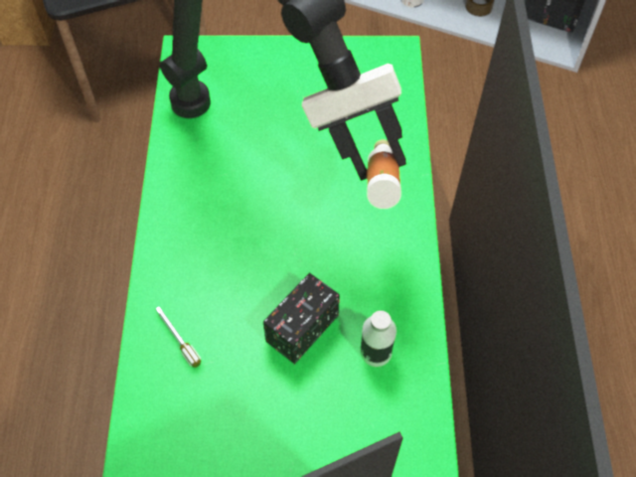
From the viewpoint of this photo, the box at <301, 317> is 1.29 m away.
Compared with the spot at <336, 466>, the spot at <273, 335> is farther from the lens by 0.51 m.
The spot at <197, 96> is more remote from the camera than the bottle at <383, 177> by 0.41 m.
